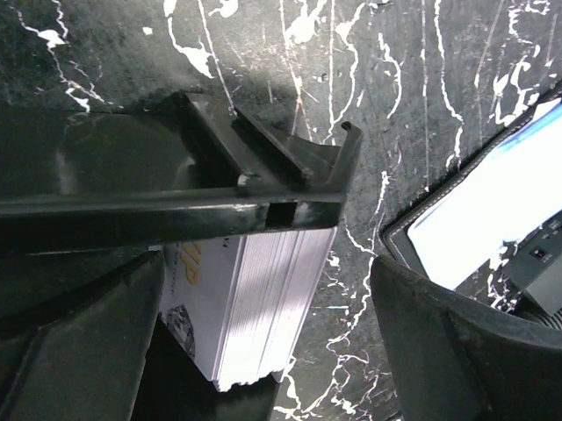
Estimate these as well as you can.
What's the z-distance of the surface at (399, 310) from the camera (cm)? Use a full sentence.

Looking through the camera, the surface at (399, 310) is about 11.6 centimeters away.

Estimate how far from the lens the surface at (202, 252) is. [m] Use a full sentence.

From the viewpoint of this photo, the surface at (202, 252) is 0.130 meters away.

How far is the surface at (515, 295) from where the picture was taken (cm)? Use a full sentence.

The camera sees the surface at (515, 295) at a depth of 37.1 centimeters.

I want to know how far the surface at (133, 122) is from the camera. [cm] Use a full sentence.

The distance between the lens and the surface at (133, 122) is 12.3 centimeters.

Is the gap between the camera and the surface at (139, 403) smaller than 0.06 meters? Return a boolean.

False

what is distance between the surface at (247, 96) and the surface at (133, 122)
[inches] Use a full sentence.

The vector from the surface at (247, 96) to the surface at (133, 122) has a length of 1.8 inches.

